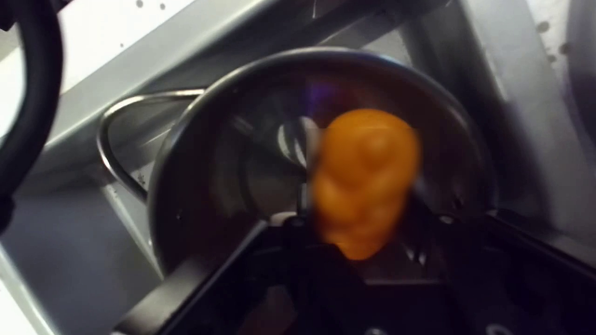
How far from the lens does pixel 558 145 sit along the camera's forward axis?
9.6 cm

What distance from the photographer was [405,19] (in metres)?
0.15

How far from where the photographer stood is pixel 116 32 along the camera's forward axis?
0.13 metres

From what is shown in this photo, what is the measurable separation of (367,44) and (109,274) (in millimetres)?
202

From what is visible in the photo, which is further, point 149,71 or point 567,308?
point 149,71

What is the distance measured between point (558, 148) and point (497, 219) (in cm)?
3.4

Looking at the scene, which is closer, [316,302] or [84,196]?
[316,302]

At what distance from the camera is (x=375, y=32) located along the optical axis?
0.16m

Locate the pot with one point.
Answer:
(204, 185)

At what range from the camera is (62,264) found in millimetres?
195

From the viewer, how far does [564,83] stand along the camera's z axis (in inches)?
3.84

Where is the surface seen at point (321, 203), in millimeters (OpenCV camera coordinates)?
(9, 14, 136)

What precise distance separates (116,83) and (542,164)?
0.14 metres

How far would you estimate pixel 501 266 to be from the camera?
4.49 inches

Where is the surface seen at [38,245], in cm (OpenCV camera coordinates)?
(-14.3, 4.3, 18.9)

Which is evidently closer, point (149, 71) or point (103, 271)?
point (149, 71)

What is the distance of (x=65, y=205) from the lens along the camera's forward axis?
202 millimetres
